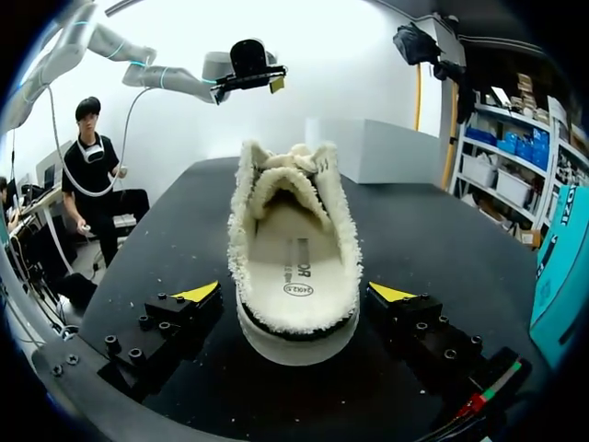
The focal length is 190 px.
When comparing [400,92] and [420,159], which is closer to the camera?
[420,159]

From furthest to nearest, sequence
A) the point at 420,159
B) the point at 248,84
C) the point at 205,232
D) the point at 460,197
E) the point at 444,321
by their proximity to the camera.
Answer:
the point at 460,197 > the point at 420,159 > the point at 248,84 > the point at 205,232 > the point at 444,321

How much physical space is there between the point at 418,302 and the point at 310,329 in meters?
0.05

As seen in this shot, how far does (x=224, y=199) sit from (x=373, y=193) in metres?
0.27

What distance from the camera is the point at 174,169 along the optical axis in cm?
127.8

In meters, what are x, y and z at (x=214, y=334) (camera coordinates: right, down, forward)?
(-0.053, 0.076, 0.103)

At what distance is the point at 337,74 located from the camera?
1185mm

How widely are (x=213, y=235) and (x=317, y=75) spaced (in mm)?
1495

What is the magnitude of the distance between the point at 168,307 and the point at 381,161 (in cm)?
43.7

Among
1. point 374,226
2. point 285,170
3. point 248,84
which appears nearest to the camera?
point 285,170

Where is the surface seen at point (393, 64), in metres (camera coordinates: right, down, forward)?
(0.850, -1.343, 1.131)

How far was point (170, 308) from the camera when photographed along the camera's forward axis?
60mm

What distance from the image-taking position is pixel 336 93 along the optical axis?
1272 mm

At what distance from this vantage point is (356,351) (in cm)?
9.7

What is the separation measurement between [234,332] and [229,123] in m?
1.42

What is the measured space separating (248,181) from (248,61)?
32.0 centimetres

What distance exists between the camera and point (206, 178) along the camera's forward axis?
0.42m

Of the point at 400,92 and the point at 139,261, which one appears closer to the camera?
the point at 139,261

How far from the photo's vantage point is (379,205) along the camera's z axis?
0.991 ft

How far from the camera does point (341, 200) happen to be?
0.406 ft

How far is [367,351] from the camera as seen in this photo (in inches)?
3.77

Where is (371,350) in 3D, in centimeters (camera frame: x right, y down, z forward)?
(4.8, 8.3, 9.6)

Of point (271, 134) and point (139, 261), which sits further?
point (271, 134)
